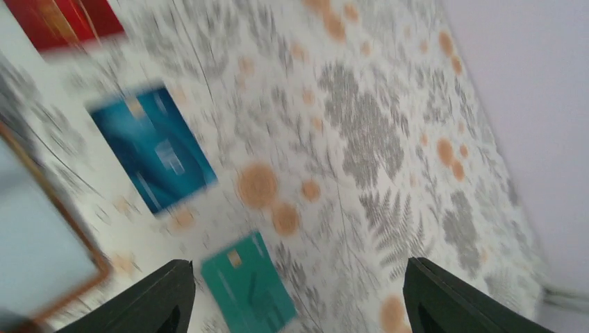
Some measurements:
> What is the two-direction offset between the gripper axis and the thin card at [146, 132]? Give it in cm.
left 11.1; up 0.5
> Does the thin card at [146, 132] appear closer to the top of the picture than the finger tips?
yes
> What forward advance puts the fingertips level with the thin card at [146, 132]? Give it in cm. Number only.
12.7
